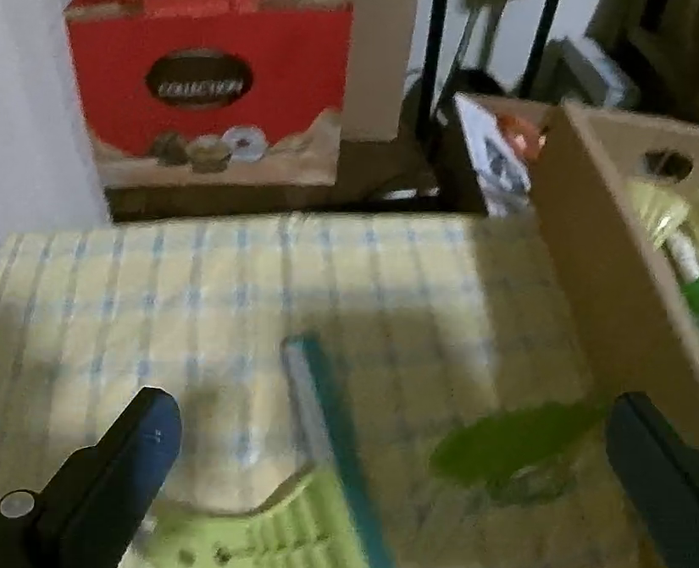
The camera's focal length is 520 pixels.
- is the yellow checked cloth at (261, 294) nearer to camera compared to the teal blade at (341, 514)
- No
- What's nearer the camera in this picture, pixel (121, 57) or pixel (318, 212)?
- Pixel (121, 57)
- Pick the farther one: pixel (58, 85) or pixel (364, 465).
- Pixel (58, 85)
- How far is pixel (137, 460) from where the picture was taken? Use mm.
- About 86mm
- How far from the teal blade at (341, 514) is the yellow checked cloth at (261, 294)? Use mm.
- About 138mm
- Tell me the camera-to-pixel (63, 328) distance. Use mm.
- About 278mm
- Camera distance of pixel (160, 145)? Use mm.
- About 535mm
